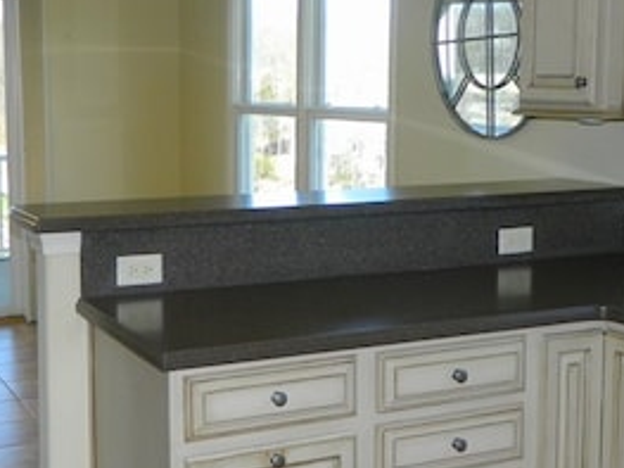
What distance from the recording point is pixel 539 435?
2.74 meters

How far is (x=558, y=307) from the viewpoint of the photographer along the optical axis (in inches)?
106

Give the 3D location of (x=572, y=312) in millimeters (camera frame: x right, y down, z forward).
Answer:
(625, 187, 2704)

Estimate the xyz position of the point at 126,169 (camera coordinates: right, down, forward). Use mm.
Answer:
(-1132, -393, 6819)

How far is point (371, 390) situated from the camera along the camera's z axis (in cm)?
249

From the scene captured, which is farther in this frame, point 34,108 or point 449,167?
point 34,108

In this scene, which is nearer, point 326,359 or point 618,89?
point 326,359

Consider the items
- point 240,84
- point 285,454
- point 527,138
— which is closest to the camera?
point 285,454

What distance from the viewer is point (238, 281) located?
2.93 m

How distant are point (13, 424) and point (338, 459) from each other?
2.59 meters

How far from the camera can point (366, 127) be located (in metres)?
4.99

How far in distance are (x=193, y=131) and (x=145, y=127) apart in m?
0.31

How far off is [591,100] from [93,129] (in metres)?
4.25

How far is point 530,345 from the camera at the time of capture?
2.68 metres

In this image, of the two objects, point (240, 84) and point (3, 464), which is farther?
point (240, 84)

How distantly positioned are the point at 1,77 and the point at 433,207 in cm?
416

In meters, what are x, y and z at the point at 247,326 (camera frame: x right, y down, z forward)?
(-0.14, 0.20, 2.47)

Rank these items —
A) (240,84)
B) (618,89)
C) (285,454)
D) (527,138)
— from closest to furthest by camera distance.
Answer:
(285,454), (618,89), (527,138), (240,84)

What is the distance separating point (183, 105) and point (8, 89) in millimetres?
1052

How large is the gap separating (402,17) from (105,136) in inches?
106

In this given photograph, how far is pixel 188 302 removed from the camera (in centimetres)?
271

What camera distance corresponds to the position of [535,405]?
2.71m

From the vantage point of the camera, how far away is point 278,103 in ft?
19.0
